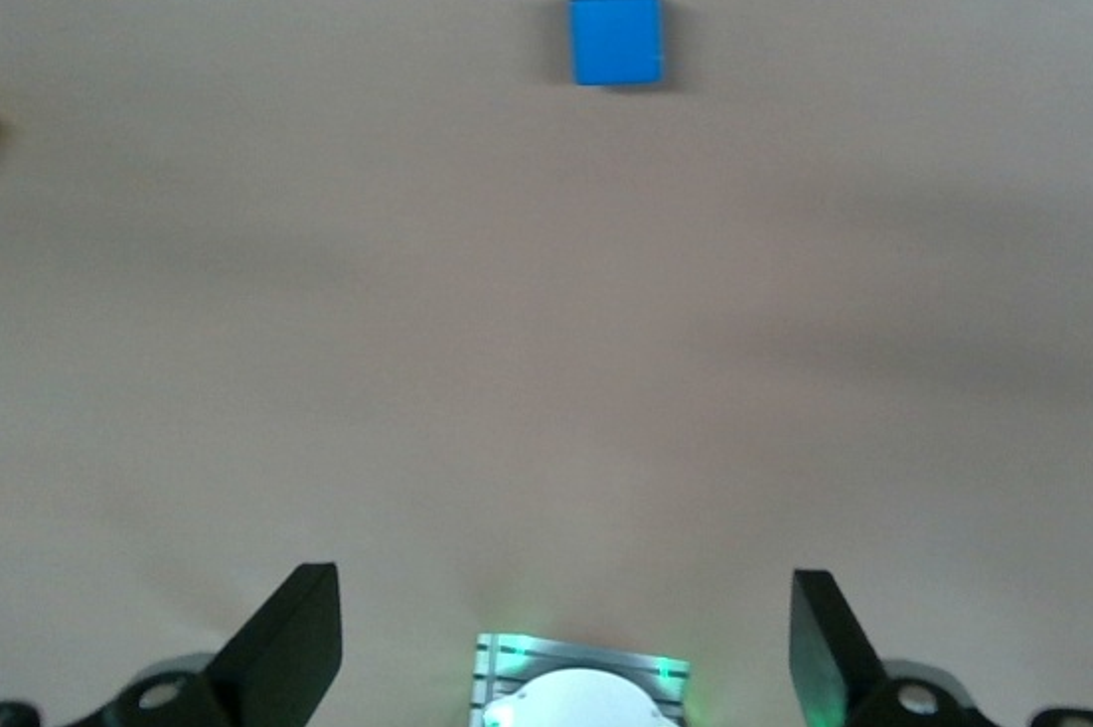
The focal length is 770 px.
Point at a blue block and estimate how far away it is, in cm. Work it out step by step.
Position in the image: (617, 40)
Opposite edges: (573, 39), (660, 39)
Size in the image = 660 − 573 = 87 px
Physical size ≈ 5.1 cm
Distance = focal length × physical size ÷ size in the image = 770 × 5.1 ÷ 87 = 45.1 cm
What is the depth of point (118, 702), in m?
0.104
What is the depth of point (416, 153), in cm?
52.6
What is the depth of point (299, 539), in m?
0.663
